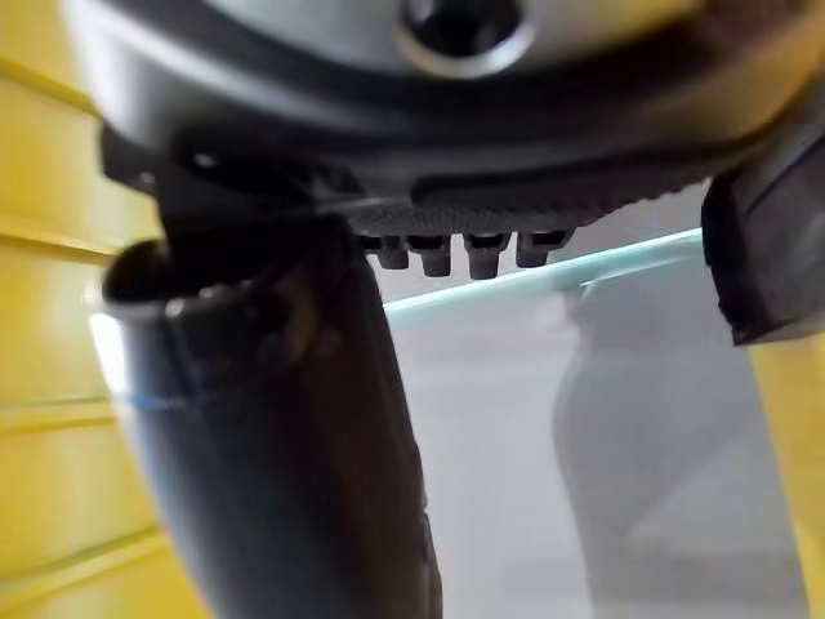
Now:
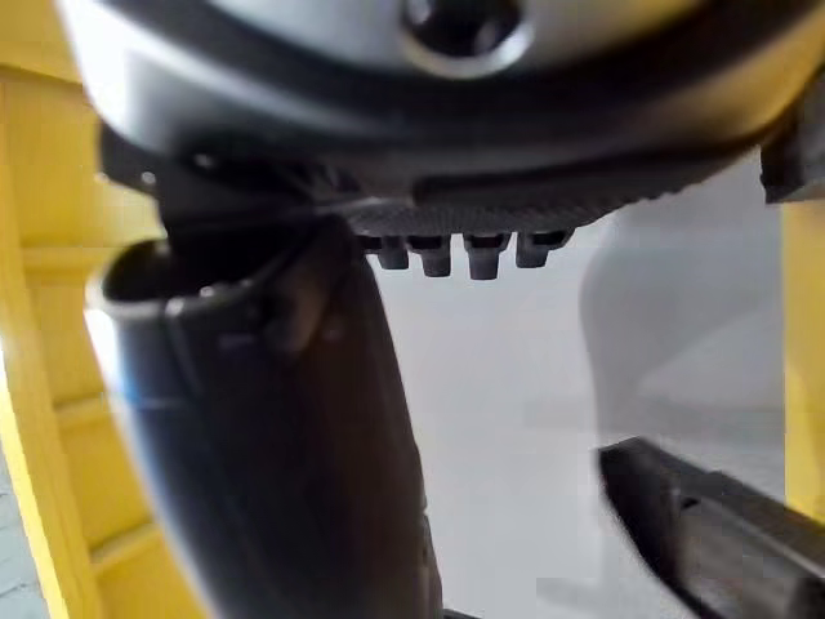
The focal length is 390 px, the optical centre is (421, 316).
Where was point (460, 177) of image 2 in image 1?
on the gripper
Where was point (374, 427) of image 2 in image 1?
on the gripper
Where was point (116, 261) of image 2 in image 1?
on the gripper
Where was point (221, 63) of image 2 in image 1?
on the gripper
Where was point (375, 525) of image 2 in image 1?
on the gripper
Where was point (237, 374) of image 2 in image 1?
on the gripper
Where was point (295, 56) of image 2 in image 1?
on the gripper
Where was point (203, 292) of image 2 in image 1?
on the gripper
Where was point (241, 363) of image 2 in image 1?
on the gripper
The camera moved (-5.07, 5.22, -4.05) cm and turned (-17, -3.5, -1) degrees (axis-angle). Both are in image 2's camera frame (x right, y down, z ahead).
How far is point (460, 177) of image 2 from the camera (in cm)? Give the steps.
Same point in image 1: it moves with the camera, so can't triangulate
Depth by eye: about 5.0 cm
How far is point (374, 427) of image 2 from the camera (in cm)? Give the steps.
Same point in image 1: it moves with the camera, so can't triangulate
Depth by eye: about 6.2 cm
